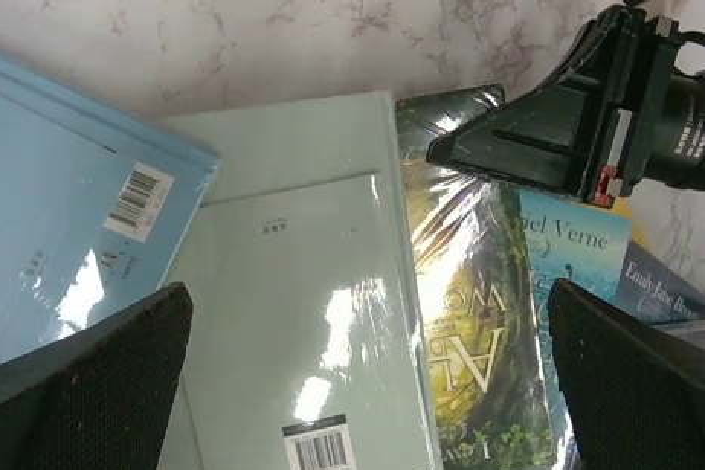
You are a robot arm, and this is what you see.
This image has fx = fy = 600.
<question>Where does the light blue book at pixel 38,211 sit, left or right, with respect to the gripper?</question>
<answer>left</answer>
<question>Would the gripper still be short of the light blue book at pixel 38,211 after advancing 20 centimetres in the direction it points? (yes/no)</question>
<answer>no</answer>
